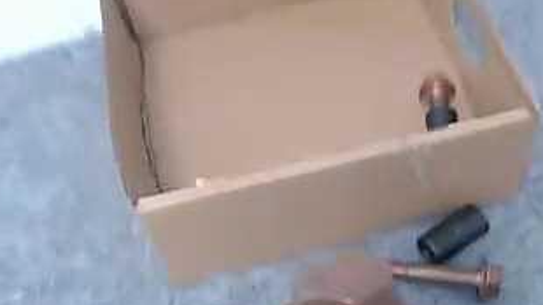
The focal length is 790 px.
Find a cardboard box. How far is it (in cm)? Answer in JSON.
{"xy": [274, 41], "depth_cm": 48.9}
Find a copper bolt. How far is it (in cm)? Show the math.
Pixel: (484, 277)
Endpoints: (410, 280), (501, 282)
Span in pixels = √((501 - 410)² + (282 - 280)²) = 91 px
Physical span ≈ 4.5 cm
Distance from the camera = focal length × physical span / span in pixels = 790 × 4.5 / 91 = 39.1 cm
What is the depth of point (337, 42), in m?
0.488
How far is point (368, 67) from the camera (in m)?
0.477
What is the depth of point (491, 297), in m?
0.391
